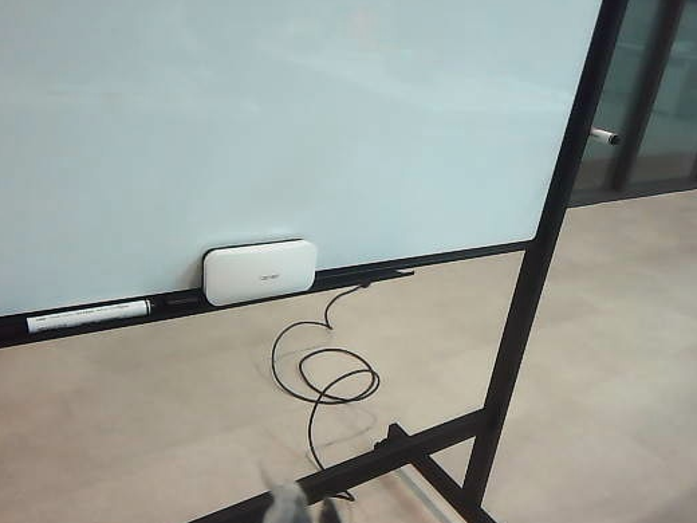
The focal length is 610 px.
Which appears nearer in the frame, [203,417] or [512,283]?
[203,417]

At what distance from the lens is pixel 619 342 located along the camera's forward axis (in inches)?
82.71

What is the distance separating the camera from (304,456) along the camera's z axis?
1416 mm

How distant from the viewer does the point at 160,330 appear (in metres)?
1.85

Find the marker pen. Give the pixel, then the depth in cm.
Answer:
(606, 137), 90.5 cm

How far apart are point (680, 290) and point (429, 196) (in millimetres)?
2257

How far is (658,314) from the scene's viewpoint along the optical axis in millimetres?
2346

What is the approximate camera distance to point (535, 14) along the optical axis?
0.76m

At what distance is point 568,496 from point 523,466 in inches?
4.91

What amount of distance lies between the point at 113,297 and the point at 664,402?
170.6cm

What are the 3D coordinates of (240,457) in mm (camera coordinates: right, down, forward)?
(-247, 451, 1396)

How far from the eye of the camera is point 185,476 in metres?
1.33

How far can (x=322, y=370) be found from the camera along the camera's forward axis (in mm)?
1747

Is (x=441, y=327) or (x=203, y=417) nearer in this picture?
(x=203, y=417)

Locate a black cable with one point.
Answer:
(325, 389)

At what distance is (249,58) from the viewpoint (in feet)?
1.93

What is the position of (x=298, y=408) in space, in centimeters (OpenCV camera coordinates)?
(-13.1, 38.3, 157.9)

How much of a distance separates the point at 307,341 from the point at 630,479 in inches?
38.00
